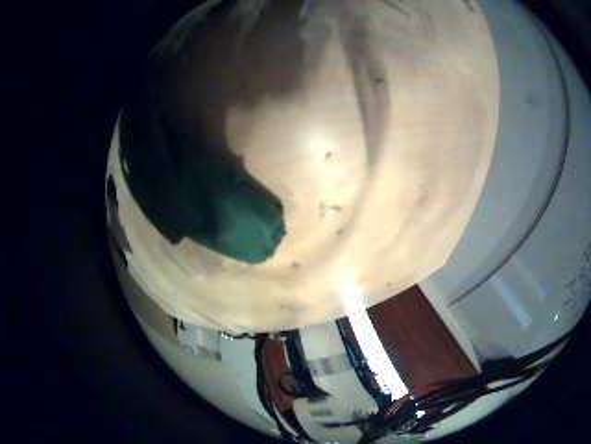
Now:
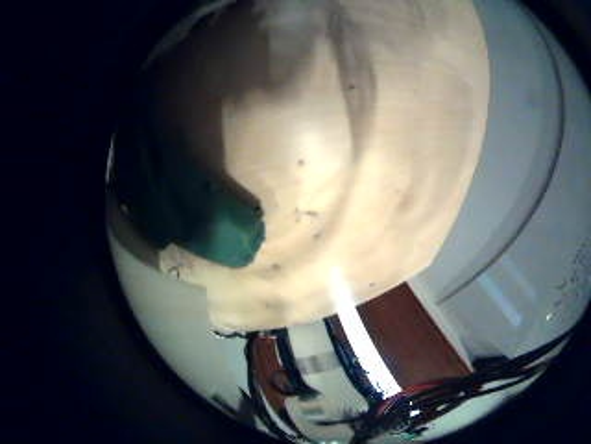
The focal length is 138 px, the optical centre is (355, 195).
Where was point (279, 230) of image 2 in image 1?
[300, 225]
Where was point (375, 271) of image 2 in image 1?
[391, 270]
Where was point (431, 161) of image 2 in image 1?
[447, 158]
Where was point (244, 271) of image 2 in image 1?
[263, 267]
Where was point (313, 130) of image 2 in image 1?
[334, 128]
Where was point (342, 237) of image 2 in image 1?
[360, 235]
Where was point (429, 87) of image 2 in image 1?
[442, 86]
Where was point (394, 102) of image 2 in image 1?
[411, 100]
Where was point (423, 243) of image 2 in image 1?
[439, 242]
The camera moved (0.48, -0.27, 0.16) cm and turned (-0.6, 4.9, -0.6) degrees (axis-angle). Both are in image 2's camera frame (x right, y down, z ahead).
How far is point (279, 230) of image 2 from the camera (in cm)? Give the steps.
In image 1: (300, 225)
Lens distortion: too large to triangulate
Estimated depth ≈ 7.7 cm
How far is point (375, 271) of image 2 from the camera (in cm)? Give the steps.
In image 1: (391, 270)
Lens distortion: too large to triangulate
Estimated depth ≈ 16.3 cm
